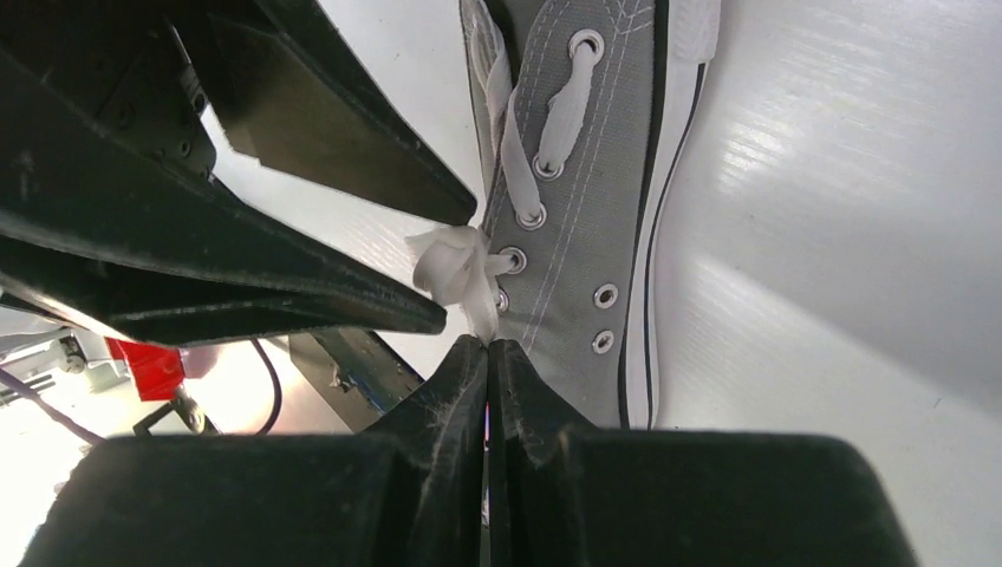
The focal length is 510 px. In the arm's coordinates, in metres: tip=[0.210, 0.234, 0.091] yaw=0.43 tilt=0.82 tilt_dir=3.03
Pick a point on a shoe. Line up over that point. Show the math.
Shoe: pixel (544, 272)
Spot straight below the gripper: (539, 313)
Gap right in the picture ≈ -0.001 m
Gap up in the picture ≈ 0.014 m
Picture right, in the arm's axes = (cos(yaw), sin(yaw)) = (cos(0.43), sin(0.43)) = (0.909, 0.417)
Picture up, in the arm's axes = (-sin(yaw), cos(yaw)) = (-0.417, 0.909)
Move = gap right × picture right + gap up × picture up = -0.001 × (0.909, 0.417) + 0.014 × (-0.417, 0.909) = (-0.007, 0.012) m
Goal = tip + move = (0.210, 0.234) + (-0.007, 0.012) = (0.203, 0.246) m
Length of the move = √((-0.007)² + 0.012²) = 0.014 m
Already lined up (within 0.02 m)? 0.014 < 0.02, so yes
